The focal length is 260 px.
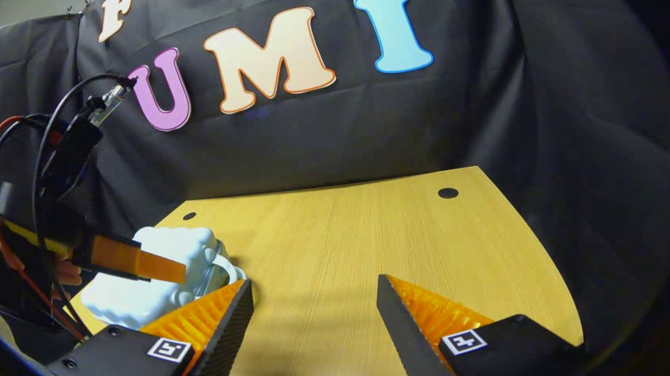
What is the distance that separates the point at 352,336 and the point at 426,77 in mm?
718

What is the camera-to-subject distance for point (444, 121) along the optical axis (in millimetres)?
687

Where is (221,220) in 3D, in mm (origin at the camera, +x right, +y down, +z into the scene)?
(-353, 120, 748)

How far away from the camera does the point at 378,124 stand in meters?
0.709

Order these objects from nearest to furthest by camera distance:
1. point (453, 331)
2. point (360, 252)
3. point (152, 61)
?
1. point (453, 331)
2. point (360, 252)
3. point (152, 61)

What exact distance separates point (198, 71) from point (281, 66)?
28.8 cm

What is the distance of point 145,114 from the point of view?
72.7 cm

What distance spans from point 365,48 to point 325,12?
6.98 inches

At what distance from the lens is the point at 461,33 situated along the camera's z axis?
55.9 cm

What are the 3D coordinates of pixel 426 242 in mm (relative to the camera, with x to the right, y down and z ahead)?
(189, 127, 491)

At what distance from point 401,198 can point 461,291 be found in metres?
0.352

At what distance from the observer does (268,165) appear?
0.799 meters

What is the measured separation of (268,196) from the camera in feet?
2.756

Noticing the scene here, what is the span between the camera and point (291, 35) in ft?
2.008

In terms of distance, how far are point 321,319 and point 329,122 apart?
575mm

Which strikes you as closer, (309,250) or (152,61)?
(309,250)

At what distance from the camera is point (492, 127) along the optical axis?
683 mm

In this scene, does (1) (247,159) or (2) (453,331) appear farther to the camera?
(1) (247,159)

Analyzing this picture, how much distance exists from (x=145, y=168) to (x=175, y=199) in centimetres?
20.3

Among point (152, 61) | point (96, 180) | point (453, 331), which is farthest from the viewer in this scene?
point (96, 180)

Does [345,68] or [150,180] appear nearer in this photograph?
[345,68]

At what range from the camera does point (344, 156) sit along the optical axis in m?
0.763

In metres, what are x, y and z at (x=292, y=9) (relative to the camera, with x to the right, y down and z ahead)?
(-0.111, -0.598, 0.576)
